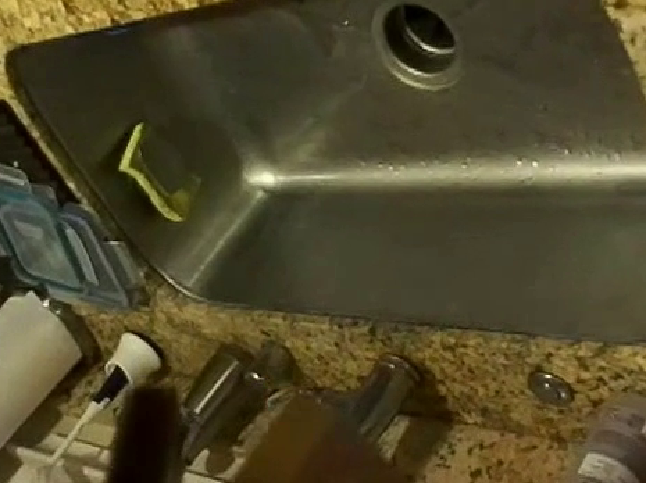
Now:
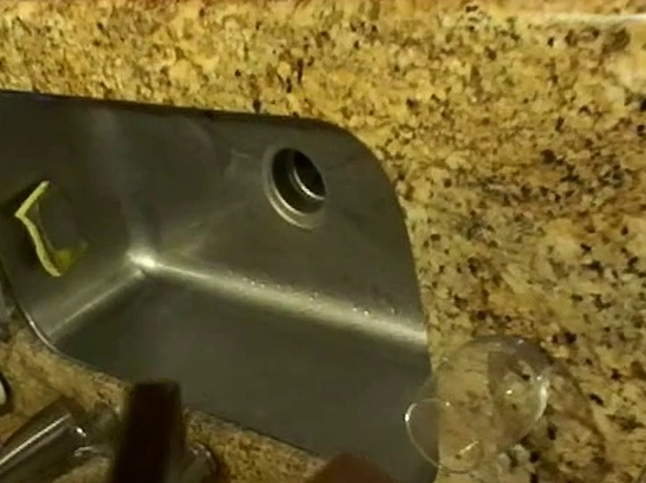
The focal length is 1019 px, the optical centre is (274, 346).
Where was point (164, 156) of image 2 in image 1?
[255, 57]
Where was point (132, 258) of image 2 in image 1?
[249, 179]
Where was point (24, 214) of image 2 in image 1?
[128, 165]
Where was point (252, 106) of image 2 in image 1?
out of view
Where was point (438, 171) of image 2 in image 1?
out of view
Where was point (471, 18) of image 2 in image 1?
out of view
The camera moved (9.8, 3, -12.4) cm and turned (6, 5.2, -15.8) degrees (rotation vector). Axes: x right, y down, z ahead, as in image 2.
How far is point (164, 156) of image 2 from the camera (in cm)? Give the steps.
In image 1: (255, 57)
Lens distortion: small
With the camera's turn undone = (255, 57) rotated by (-6, -5.2, 15.8) degrees = (228, 161)
Shift in x = 228 − 164 = 64 px
Pixels from centre = 228 − 274 = -46 px
Depth = (focal length × move right − pixels from centre × move ahead) / shift = (1019 × 9.8 − (-46) × (-12.4)) / 64 = (9986.2 − 570.4) / 64 = 9415.8 / 64 = 147.1 cm
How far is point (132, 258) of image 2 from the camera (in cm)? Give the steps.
In image 1: (249, 179)
Lens distortion: small
With the camera's turn undone = (249, 179) rotated by (-6, -5.2, 15.8) degrees = (190, 272)
Shift in x = 190 − 132 = 58 px
Pixels from centre = 190 − 274 = -84 px
Depth = (focal length × move right − pixels from centre × move ahead) / shift = (1019 × 9.8 − (-84) × (-12.4)) / 58 = (9986.2 − 1041.6) / 58 = 8944.6 / 58 = 154.2 cm
